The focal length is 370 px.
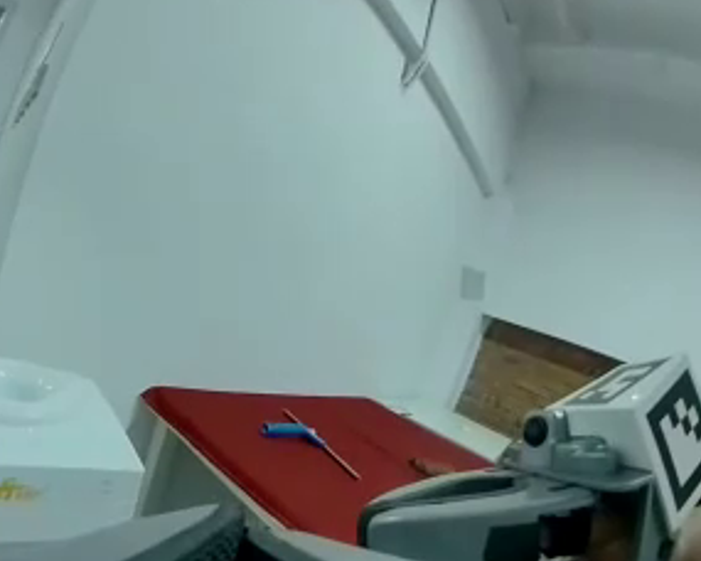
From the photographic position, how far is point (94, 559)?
5.0cm

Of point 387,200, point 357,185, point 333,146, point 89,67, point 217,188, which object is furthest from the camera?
point 387,200

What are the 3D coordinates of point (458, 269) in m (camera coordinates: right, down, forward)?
(0.646, -0.073, 2.312)

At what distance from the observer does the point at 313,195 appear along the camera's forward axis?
1151 mm

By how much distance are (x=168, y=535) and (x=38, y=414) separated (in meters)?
0.394

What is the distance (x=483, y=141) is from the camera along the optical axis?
6.813ft

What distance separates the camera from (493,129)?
215.8 cm

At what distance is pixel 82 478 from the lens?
0.924ft

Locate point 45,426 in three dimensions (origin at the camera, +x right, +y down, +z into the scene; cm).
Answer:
(-33.8, 15.9, 30.3)

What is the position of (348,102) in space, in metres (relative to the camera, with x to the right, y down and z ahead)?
(0.011, -0.574, 1.199)

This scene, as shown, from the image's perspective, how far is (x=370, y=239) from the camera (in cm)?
145.8

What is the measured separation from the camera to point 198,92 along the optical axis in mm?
776

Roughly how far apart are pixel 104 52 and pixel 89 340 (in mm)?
605

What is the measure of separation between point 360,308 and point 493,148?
1383mm

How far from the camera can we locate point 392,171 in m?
1.489

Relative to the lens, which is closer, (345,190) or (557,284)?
(345,190)

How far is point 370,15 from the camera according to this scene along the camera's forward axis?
1217 mm

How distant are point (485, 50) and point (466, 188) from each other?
0.730 metres

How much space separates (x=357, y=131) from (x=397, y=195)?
1.182 feet

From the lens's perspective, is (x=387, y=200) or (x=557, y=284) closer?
(x=387, y=200)

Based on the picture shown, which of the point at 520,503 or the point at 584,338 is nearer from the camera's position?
the point at 520,503

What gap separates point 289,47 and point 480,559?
114.2 centimetres

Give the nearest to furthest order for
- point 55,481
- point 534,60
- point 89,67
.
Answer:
point 55,481, point 89,67, point 534,60
